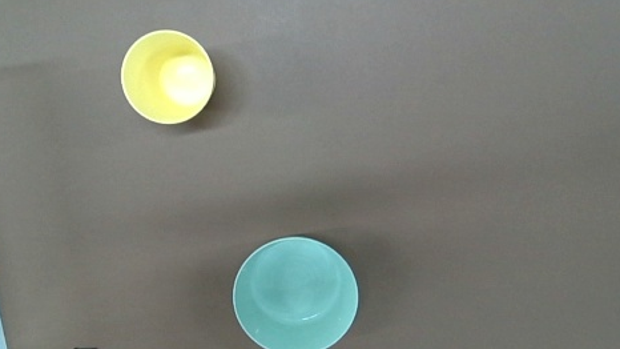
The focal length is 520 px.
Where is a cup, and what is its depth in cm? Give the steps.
Position in the image: (166, 68)
Endpoints: (167, 29), (167, 123)
Span in pixels = 123 - 29 = 94 px
Actual span ≈ 8.4 cm
Distance from the camera = focal length * actual span / span in pixels = 520 * 8.4 / 94 = 46.5 cm
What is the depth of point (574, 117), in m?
0.506
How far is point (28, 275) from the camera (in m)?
0.539
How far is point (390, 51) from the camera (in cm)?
49.5
